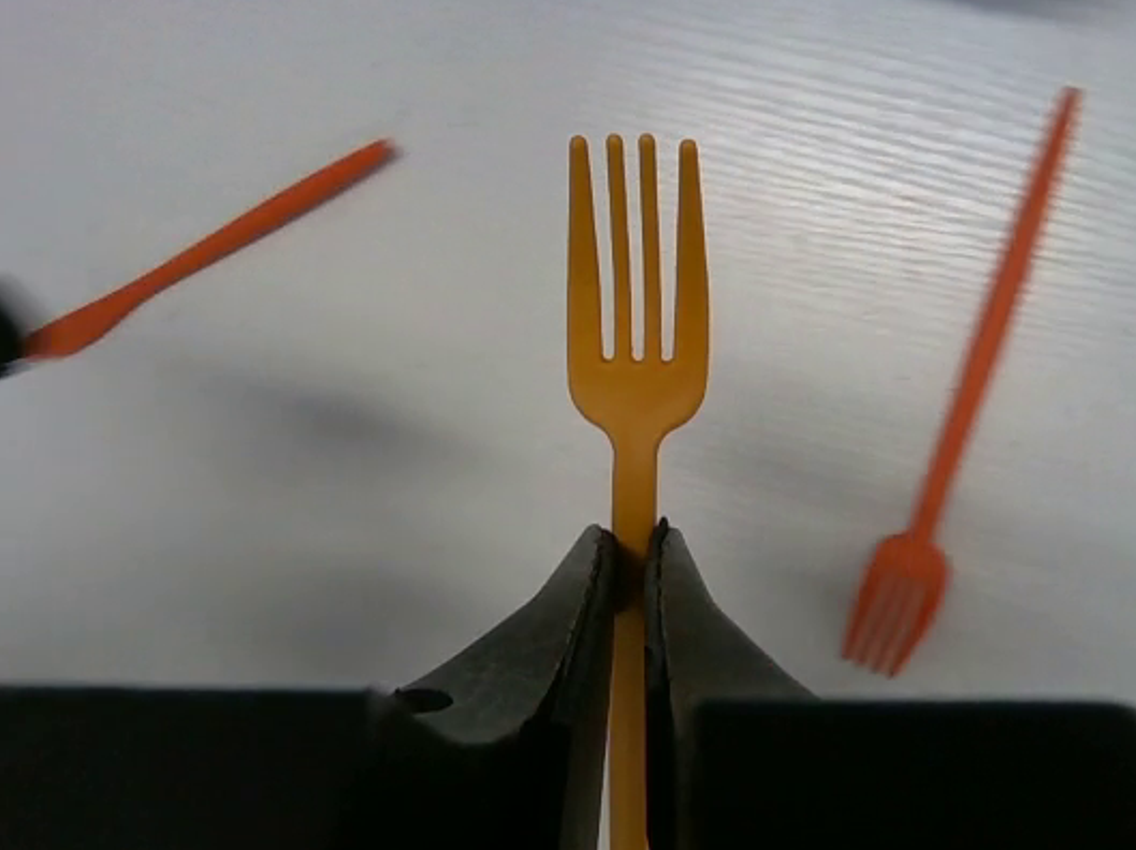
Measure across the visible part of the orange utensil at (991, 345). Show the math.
Real size ≈ 16.6 cm
Edges: (873, 669), (1070, 133)
Size in the image = √((1070 − 873)² + (669 − 133)²) = 571 px
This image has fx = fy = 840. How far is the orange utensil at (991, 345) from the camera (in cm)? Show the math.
Distance from the camera = focal length × real size / size in the image = 840 × 16.6 / 571 = 24.4 cm
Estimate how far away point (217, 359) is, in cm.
31.1
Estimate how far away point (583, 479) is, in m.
0.280
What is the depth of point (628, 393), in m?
0.137
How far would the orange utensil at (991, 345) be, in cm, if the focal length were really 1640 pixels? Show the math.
Distance from the camera = focal length × real size / size in the image = 1640 × 16.6 / 571 = 47.7 cm
